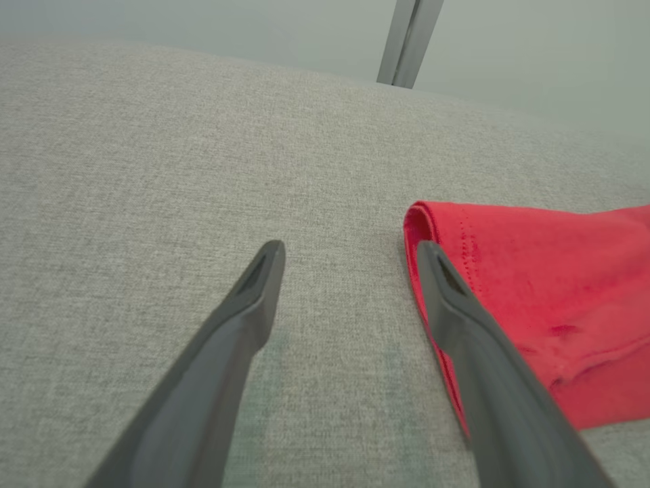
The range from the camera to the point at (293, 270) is 15 cm.
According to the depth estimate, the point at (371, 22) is 54 cm from the camera.
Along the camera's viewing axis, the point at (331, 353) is 13 cm out.
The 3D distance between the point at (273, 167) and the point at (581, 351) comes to 18 cm.
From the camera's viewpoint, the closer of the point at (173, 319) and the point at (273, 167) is the point at (173, 319).
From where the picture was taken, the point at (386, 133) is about 25 cm away.
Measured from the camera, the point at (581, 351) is 13 cm away.
